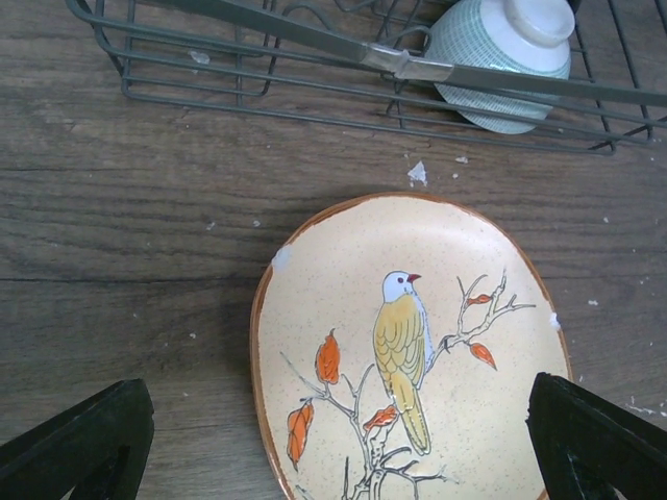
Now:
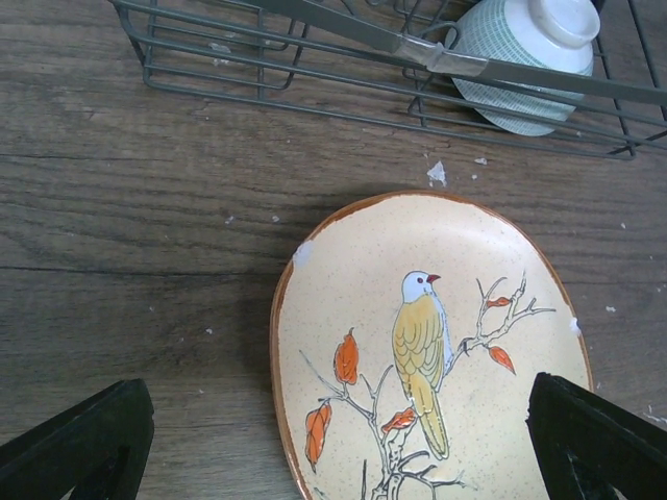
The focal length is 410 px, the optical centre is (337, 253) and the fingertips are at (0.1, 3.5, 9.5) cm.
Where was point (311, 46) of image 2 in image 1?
[283, 56]
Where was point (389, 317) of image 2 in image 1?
[369, 317]
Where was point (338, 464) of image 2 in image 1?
[320, 461]
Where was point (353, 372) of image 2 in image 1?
[335, 371]
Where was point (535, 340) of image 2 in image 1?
[516, 335]
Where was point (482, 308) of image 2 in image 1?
[462, 306]
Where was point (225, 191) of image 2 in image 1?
[206, 197]
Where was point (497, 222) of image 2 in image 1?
[476, 221]
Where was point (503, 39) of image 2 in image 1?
[480, 39]
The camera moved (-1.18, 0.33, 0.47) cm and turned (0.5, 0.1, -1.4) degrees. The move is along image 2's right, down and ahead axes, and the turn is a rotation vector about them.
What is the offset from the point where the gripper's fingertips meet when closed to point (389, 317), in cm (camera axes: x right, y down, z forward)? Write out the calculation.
Same point in image 1: (369, 317)
Lens distortion: small
With the camera's turn undone = (369, 317) rotated by (-0.5, -0.1, 1.4) degrees = (367, 321)
Disparity in x = 367 − 389 = -22 px
Pixels from centre = 367 − 337 = 30 px
Depth = (focal length × move right − pixels from centre × move ahead) ÷ disparity = (410 × (-1.18) − 30 × 0.47) ÷ (-22) = (-483.8 − 14.1) ÷ (-22) = -497.9 ÷ (-22) = 22.6 cm
Right of the camera = (x − centre x) × depth ÷ focal length = (389 − 337) × 22.6 ÷ 410 = 2.9 cm
Down from the camera = (y − centre y) × depth ÷ focal length = (317 − 253) × 22.6 ÷ 410 = 3.5 cm
Offset = (right, down, depth) − fingertips = (2.9, 3.5, 22.6) − (0.1, 3.5, 9.5) = (2.8, 0.0, 13.1) cm
Between the fingers? no
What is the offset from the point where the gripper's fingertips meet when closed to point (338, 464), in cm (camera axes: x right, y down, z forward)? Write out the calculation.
Same point in image 1: (320, 461)
Lens distortion: small
With the camera's turn undone = (320, 461) rotated by (-0.5, -0.1, 1.4) degrees = (314, 465)
Disparity in x = 314 − 338 = -24 px
Pixels from centre = 314 − 337 = -23 px
Depth = (focal length × move right − pixels from centre × move ahead) ÷ disparity = (410 × (-1.18) − (-23) × 0.47) ÷ (-24) = (-483.8 − (-10.81)) ÷ (-24) = -472.99 ÷ (-24) = 19.7 cm
Right of the camera = (x − centre x) × depth ÷ focal length = (338 − 337) × 19.7 ÷ 410 = 0.0 cm
Down from the camera = (y − centre y) × depth ÷ focal length = (464 − 253) × 19.7 ÷ 410 = 10.1 cm
Offset = (right, down, depth) − fingertips = (0.0, 10.1, 19.7) − (0.1, 3.5, 9.5) = (-0.1, 6.6, 10.2) cm
Between the fingers? no
